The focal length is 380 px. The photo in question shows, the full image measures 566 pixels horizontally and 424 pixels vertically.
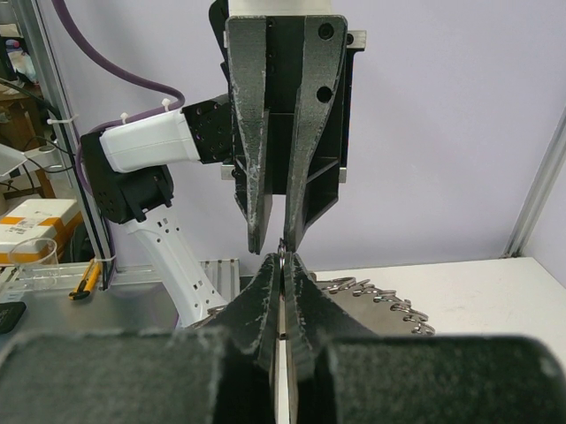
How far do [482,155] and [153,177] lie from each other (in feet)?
2.248

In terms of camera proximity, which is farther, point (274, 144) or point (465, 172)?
point (465, 172)

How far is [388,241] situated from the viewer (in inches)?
36.32

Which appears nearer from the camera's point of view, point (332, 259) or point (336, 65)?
point (336, 65)

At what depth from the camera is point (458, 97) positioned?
0.747 meters

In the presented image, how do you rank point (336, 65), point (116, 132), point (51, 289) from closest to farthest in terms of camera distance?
point (336, 65), point (116, 132), point (51, 289)

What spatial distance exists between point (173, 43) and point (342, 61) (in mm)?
532

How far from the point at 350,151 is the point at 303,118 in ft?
1.987

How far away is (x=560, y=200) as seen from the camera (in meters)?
0.849

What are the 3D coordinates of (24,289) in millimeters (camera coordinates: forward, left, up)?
(826, 563, -169)

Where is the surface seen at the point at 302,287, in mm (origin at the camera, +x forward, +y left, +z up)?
(106, -5, -21)

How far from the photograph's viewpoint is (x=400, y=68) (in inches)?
27.78

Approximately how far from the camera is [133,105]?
2.266ft

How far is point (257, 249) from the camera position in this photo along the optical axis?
0.591ft

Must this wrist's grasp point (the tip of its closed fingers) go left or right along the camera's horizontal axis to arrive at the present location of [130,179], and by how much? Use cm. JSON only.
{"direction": "left", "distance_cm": 19.9}

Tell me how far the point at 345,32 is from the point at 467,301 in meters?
0.774

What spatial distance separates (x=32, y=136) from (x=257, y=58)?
9.220ft

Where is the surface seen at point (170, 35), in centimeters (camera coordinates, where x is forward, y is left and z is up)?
(63.6, 18.8, 29.4)

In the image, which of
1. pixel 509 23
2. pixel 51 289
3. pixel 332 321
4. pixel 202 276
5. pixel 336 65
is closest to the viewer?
pixel 332 321

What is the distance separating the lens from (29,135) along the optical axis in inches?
97.05

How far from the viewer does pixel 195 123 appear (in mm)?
376

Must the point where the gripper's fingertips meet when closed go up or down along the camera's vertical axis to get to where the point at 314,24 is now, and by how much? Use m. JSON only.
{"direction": "up", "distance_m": 0.118}

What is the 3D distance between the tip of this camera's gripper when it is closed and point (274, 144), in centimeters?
9.2

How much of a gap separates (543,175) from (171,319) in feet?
2.869

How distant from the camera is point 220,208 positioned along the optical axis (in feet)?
2.766

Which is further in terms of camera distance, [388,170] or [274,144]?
[388,170]

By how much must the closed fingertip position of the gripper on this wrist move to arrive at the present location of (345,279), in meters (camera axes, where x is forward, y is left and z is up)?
(0.713, -0.141, -0.134)
